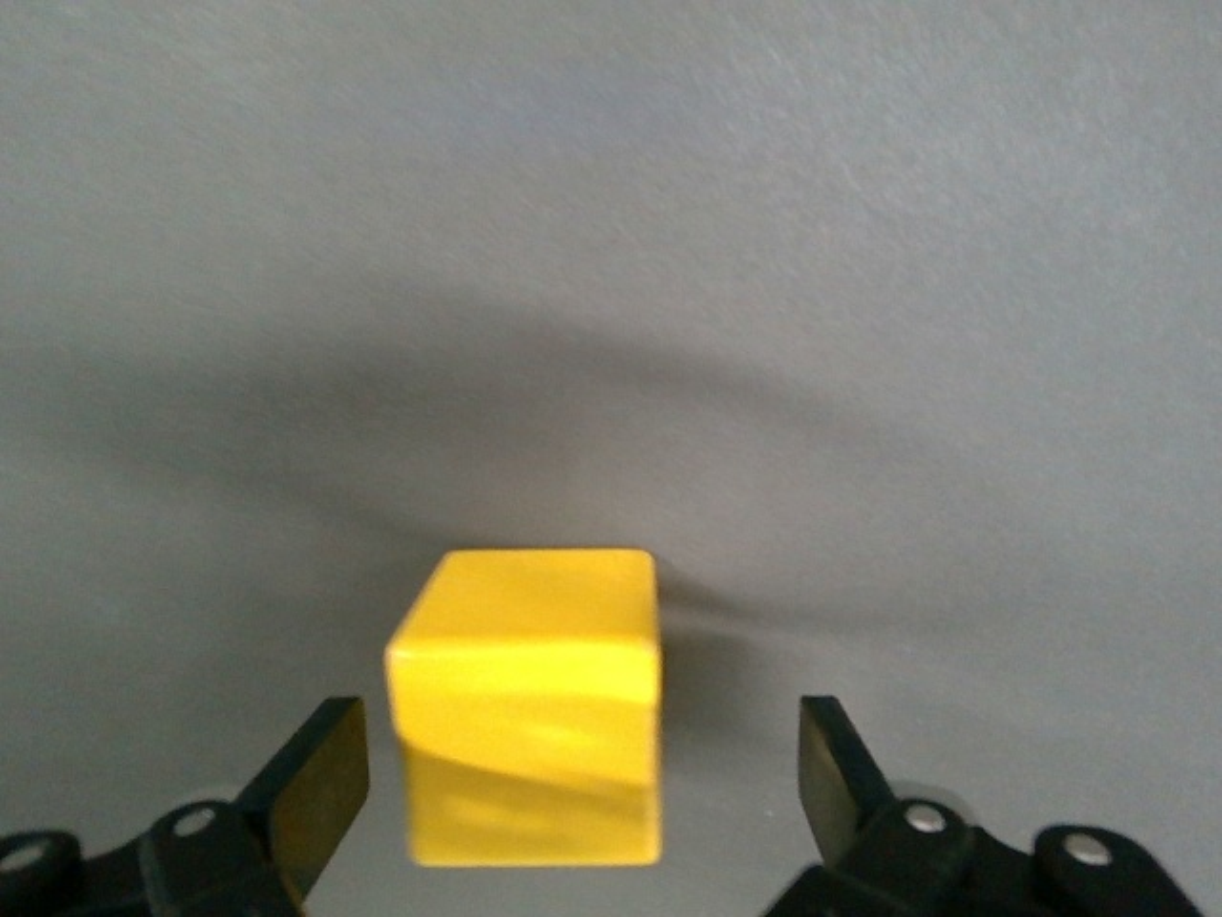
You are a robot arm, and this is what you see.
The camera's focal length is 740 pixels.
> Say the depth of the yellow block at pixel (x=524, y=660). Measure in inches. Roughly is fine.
Close to 5 in.
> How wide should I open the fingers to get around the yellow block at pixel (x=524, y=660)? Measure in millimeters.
The yellow block at pixel (x=524, y=660): about 47 mm.
